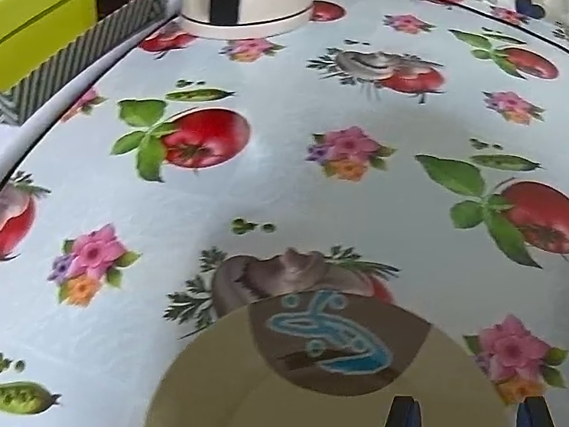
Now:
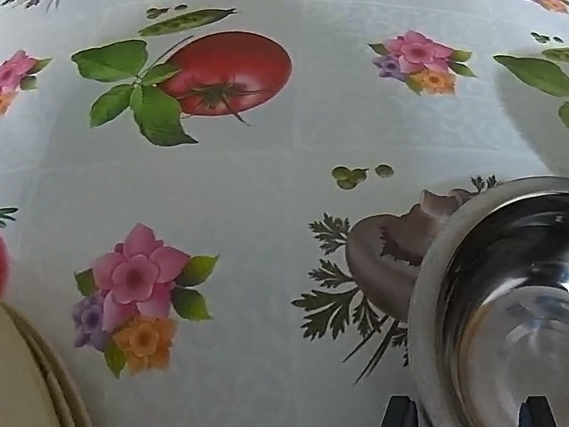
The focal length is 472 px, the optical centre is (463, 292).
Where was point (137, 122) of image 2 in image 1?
[492, 237]
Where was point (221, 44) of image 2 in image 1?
[539, 193]
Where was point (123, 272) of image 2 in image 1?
[503, 344]
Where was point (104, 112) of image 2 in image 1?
[463, 219]
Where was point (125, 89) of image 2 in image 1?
[475, 205]
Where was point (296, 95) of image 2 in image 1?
out of view
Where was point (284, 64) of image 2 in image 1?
out of view
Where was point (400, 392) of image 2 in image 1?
out of view
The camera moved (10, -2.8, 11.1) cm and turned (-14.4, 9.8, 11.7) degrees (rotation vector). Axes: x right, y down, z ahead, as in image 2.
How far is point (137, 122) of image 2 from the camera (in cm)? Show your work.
Match in image 1: (492, 237)
Lens distortion: too large to triangulate
Depth by eye ≈ 16.2 cm
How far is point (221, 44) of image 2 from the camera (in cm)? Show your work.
Match in image 1: (539, 193)
Lens distortion: too large to triangulate
Depth by eye ≈ 19.5 cm
